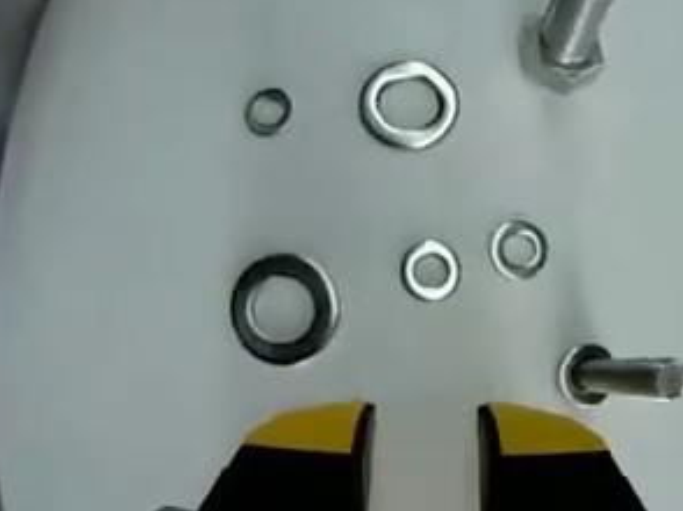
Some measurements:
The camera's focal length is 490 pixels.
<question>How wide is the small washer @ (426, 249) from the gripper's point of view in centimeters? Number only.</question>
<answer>1.8</answer>
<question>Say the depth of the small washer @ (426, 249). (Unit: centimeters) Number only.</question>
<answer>15.7</answer>
